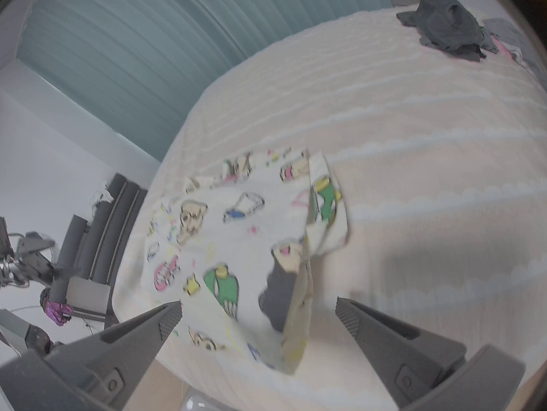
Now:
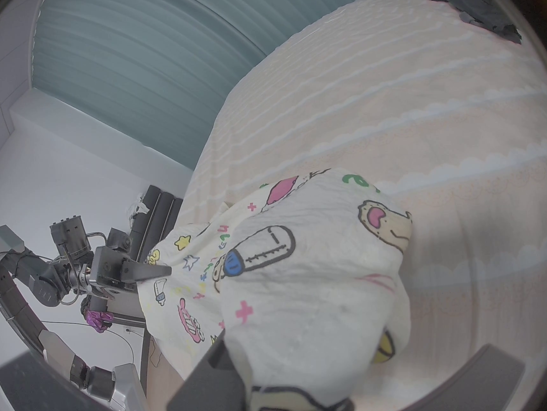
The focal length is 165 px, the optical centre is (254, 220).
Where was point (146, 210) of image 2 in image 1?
[110, 198]
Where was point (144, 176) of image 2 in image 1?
[112, 164]
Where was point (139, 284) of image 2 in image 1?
moved
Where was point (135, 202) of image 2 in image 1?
[99, 190]
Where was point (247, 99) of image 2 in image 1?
[221, 98]
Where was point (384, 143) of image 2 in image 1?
[311, 135]
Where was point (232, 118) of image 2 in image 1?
[205, 113]
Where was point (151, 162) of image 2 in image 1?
[120, 149]
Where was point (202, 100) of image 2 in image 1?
[179, 93]
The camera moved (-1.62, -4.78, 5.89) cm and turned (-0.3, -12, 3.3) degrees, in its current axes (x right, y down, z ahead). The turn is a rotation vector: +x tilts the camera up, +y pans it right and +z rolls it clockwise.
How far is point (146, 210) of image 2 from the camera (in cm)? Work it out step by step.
Same point in image 1: (110, 198)
Lens distortion: too large to triangulate
Depth by eye: about 168.5 cm
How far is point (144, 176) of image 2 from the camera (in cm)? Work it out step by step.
Same point in image 1: (112, 164)
Lens distortion: too large to triangulate
Depth by eye: about 174.0 cm
